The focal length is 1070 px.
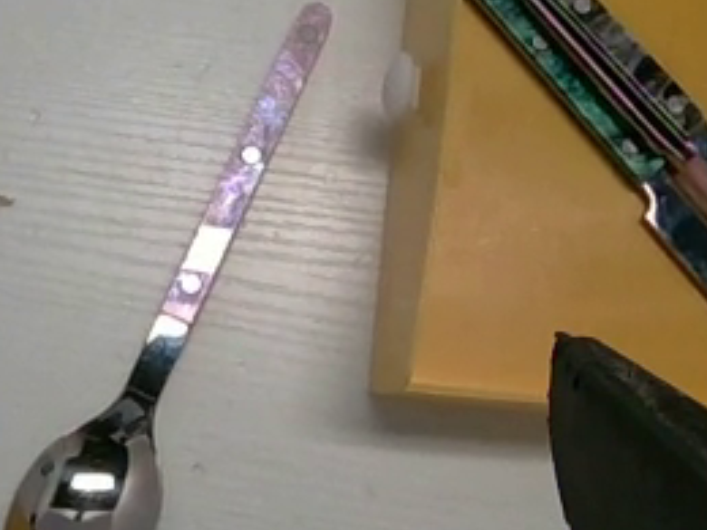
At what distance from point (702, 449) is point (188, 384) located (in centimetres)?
24.8

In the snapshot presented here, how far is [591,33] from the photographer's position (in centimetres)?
36.3

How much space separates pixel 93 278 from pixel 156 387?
4.0cm

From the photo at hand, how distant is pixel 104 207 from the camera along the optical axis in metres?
0.337

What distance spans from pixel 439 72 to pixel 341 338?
0.305 feet

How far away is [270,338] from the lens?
13.37 inches

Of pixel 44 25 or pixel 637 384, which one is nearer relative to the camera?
pixel 637 384

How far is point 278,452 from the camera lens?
1.098ft

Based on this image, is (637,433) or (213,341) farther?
(213,341)

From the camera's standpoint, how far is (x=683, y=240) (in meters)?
0.360

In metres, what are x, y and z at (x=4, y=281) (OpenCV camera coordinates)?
(-0.110, 0.005, 0.329)

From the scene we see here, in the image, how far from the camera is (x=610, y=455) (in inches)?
4.82

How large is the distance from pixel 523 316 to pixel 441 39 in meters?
0.099

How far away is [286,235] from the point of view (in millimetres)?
345

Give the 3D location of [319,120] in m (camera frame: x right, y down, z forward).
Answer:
(-0.012, -0.048, 0.353)

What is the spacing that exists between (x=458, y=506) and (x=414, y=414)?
32 mm

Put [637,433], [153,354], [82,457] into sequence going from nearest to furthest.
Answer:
[637,433] → [82,457] → [153,354]

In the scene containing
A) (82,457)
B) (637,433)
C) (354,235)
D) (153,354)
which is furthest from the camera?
(354,235)

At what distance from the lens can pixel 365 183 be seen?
0.352 m

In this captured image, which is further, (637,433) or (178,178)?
(178,178)

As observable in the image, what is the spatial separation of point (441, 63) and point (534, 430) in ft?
0.409

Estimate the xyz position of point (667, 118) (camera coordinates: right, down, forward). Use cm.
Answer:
(10.5, -4.9, 36.3)

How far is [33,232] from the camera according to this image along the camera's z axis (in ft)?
1.092
